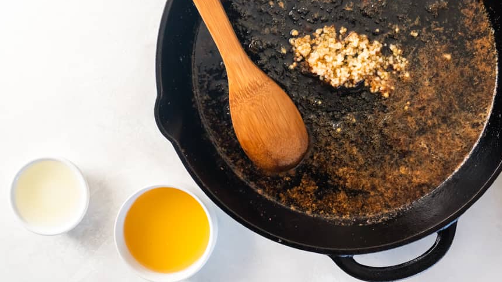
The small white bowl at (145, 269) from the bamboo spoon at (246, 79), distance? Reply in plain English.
The distance from the small white bowl at (145, 269) to the bamboo spoon at (246, 79) is 7.9 inches.
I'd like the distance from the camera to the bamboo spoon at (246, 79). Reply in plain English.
From the look of it, the bamboo spoon at (246, 79) is 22.9 inches from the camera.
